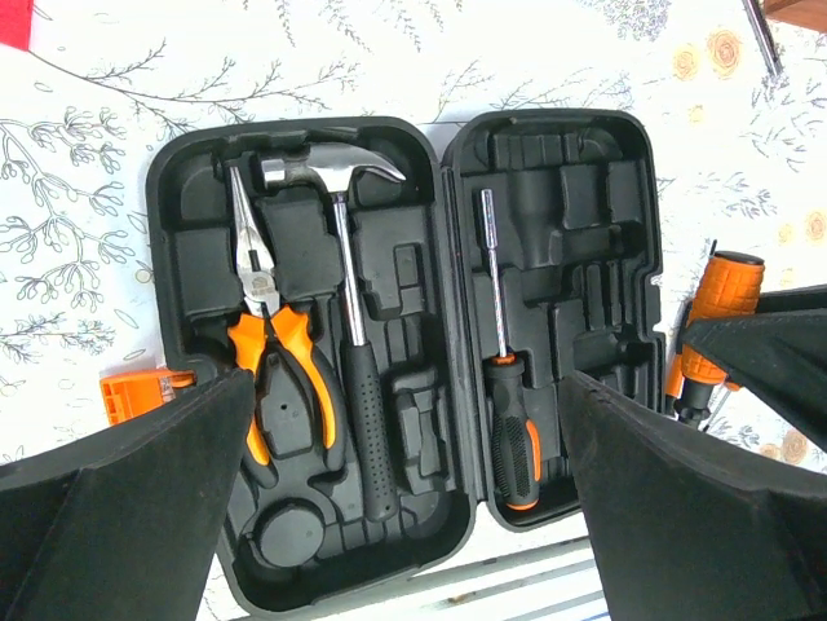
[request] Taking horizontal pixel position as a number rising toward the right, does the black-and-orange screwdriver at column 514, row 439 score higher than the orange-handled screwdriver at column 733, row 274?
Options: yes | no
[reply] no
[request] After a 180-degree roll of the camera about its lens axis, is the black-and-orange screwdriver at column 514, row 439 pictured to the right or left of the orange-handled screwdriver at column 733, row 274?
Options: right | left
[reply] right
